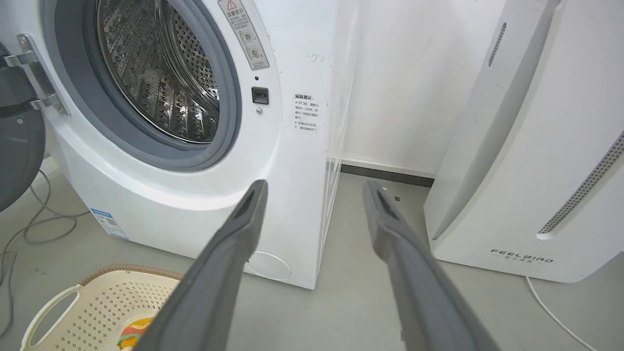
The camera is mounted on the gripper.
Range to the point at (345, 212)?
A) 82 cm B) 154 cm C) 287 cm D) 44 cm
A)
depth check: the point at (251, 134) vs the point at (224, 35), which is farther
A) the point at (224, 35) B) the point at (251, 134)
B)
Depth reading at the point at (68, 136)?
A) 90 cm B) 46 cm
B)
What's the range from the camera to the point at (517, 144)?
A) 21 cm B) 41 cm
B)
Along the viewing direction, how far away is the point at (68, 168)?
A) 52 cm B) 21 cm C) 81 cm D) 33 cm
A)
